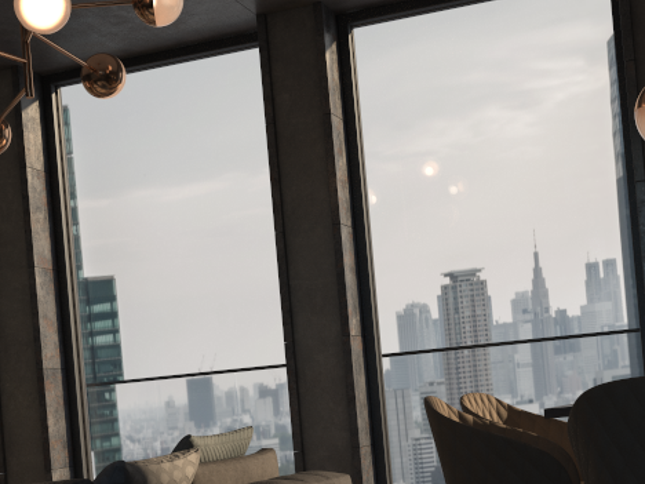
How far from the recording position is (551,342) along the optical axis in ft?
21.2

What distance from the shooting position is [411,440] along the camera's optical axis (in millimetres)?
6647

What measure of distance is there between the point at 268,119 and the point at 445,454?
3.38 m

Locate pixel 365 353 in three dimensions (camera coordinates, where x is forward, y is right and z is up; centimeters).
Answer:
(674, 24, -62)

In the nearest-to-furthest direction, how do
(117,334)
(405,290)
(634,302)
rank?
(634,302)
(405,290)
(117,334)

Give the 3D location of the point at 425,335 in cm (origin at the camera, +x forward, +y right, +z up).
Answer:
(668, 56, -52)

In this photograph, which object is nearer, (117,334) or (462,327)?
(462,327)

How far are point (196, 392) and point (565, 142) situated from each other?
251 cm

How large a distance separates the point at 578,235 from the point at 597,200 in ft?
0.66

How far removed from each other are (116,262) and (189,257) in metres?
0.49

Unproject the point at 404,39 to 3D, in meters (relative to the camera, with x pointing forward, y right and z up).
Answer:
(6.89, 0.45, 1.10)

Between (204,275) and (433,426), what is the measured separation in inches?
140

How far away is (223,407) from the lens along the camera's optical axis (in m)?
7.03

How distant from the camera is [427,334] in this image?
21.9 ft

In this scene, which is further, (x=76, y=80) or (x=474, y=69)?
(x=76, y=80)

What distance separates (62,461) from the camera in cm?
716

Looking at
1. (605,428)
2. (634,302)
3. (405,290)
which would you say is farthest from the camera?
(405,290)

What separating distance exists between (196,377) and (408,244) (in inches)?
58.2

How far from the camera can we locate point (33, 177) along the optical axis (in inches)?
289

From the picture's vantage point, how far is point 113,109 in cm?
746

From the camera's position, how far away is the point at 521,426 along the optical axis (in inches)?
185

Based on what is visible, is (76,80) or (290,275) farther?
(76,80)

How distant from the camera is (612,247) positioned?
21.0 feet
